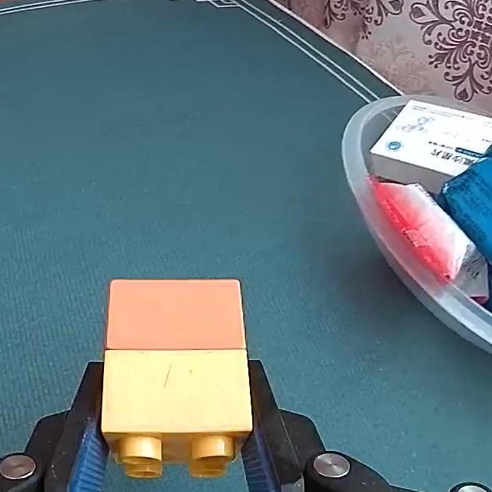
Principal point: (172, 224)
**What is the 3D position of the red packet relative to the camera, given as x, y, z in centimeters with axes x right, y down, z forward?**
(10.7, -1.0, 19.3)

